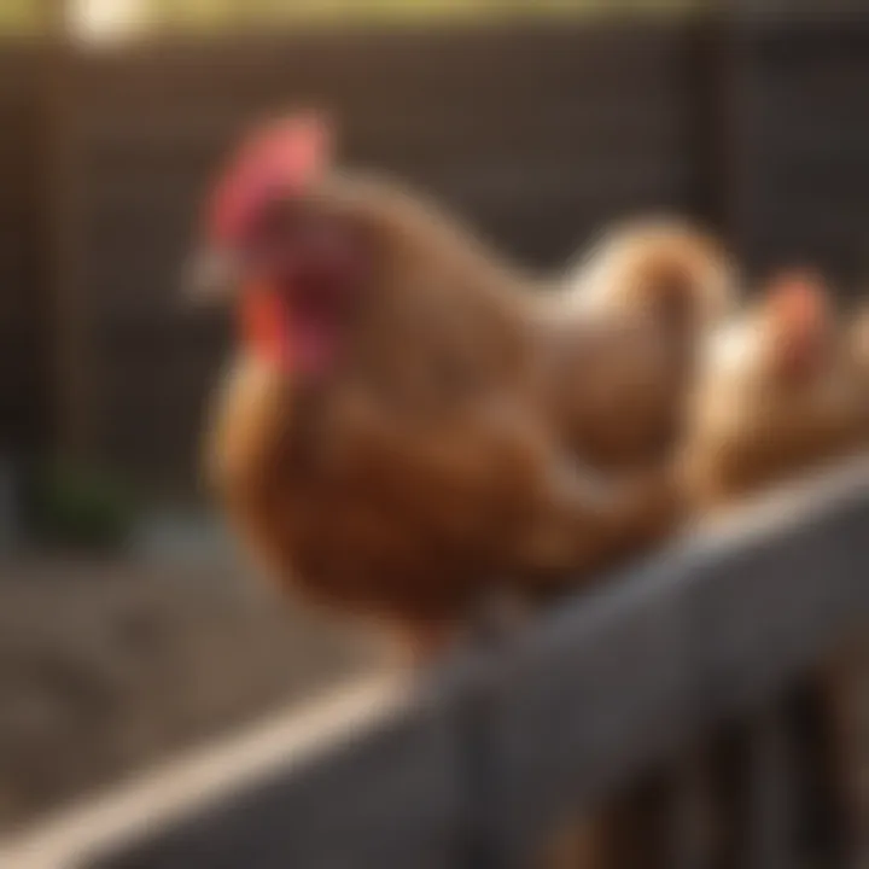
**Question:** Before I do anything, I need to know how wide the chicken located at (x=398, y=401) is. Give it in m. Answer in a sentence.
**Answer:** The breadth of the chicken located at (x=398, y=401) is about 0.21 m.

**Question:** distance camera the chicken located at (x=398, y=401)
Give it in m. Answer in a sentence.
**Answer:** The range from the camera to the chicken located at (x=398, y=401) is 1.32 m.

